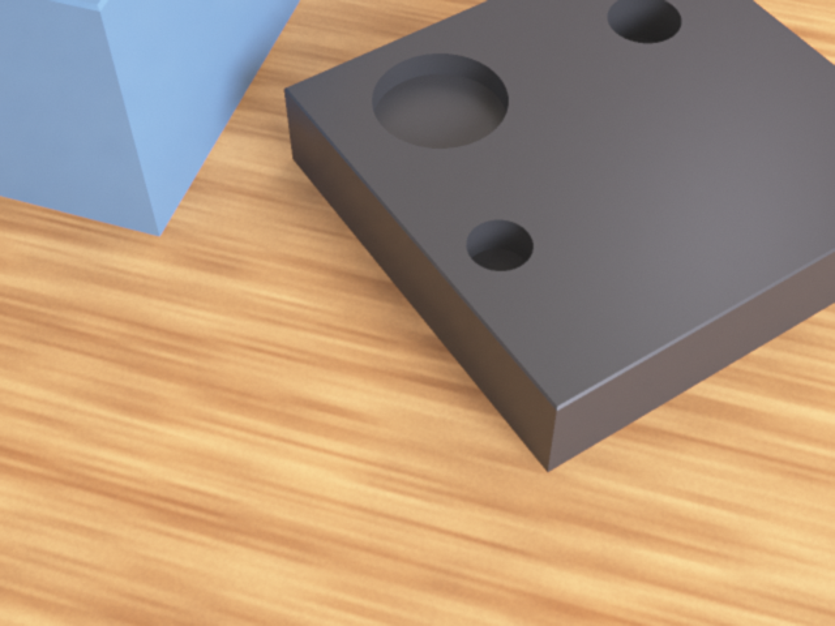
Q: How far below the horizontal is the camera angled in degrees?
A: 53
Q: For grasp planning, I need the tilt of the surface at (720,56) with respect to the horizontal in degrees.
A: 0
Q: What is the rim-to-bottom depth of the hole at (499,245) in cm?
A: 0.9
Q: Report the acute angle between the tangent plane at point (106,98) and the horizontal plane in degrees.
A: 90
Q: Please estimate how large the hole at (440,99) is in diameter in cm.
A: 3.1
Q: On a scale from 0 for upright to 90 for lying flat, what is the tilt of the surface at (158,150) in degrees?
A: 0
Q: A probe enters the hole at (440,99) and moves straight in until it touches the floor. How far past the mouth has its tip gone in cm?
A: 0.6
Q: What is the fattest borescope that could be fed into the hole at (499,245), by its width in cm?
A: 1.4
